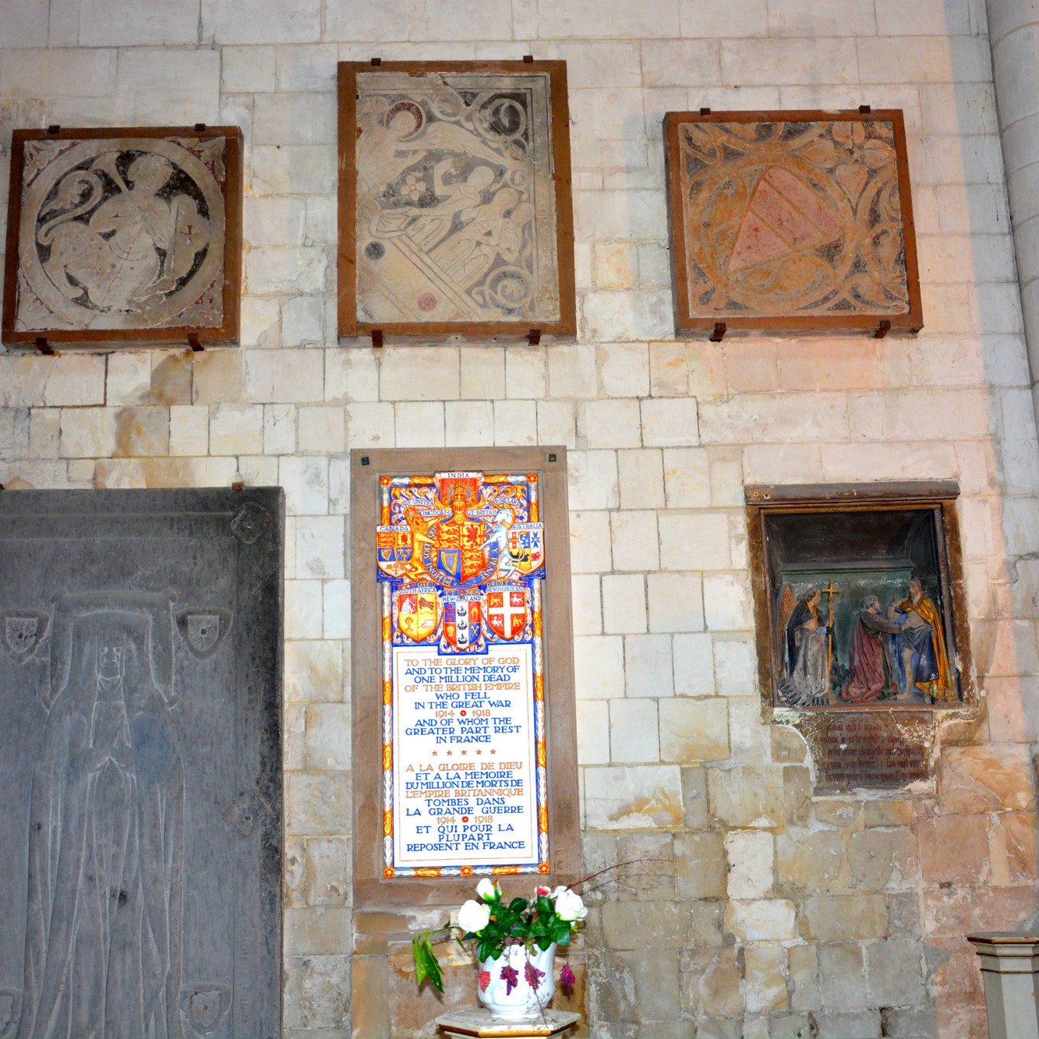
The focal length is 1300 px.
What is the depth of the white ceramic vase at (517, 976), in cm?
439.5
